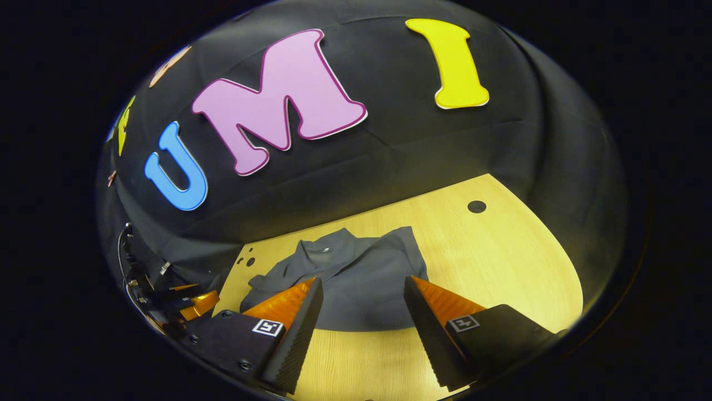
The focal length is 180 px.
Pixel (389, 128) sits 13.8 inches from the camera.
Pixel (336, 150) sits 14.8 inches from the camera.
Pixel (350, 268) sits 16.4 inches from the camera.
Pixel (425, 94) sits 11.4 inches from the camera.
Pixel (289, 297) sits 4.1 inches from the camera.
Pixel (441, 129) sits 14.0 inches from the camera.
